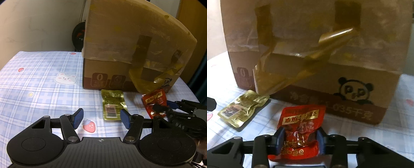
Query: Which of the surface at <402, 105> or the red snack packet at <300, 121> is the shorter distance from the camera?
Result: the red snack packet at <300, 121>
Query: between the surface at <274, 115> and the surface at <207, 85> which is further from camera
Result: the surface at <207, 85>
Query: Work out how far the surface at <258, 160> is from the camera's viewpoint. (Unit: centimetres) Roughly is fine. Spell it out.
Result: six centimetres
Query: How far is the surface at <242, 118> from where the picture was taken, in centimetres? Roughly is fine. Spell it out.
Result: eighteen centimetres
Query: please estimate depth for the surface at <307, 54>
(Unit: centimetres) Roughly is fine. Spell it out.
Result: sixteen centimetres
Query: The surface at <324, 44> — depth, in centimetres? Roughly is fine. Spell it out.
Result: twelve centimetres
